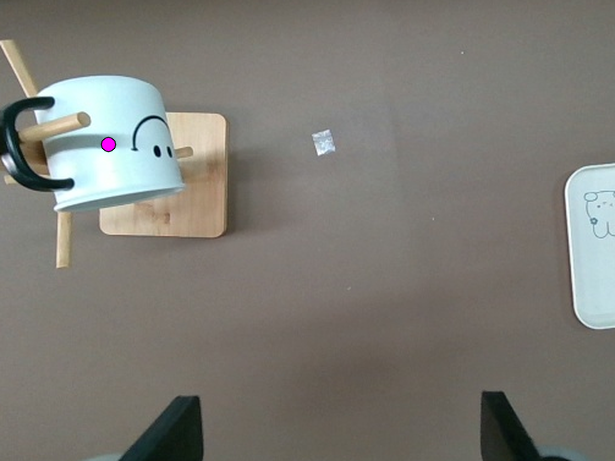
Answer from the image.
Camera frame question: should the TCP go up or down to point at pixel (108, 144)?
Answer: up
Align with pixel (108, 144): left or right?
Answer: left
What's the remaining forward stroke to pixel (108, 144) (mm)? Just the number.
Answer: 180
